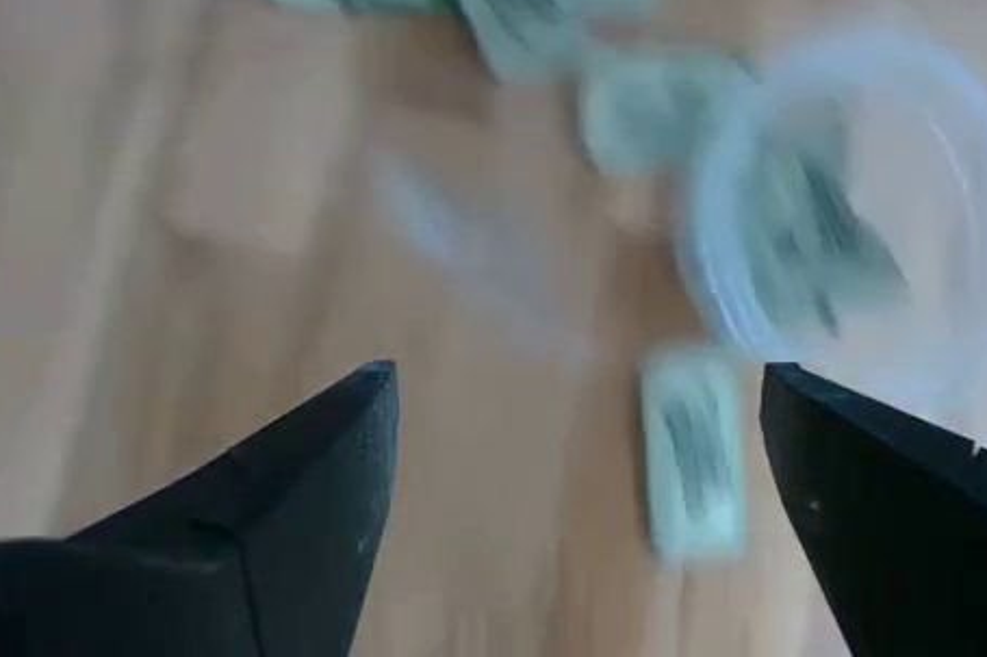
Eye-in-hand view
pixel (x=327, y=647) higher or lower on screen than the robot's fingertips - lower
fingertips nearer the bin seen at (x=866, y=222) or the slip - the slip
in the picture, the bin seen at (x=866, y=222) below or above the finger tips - above
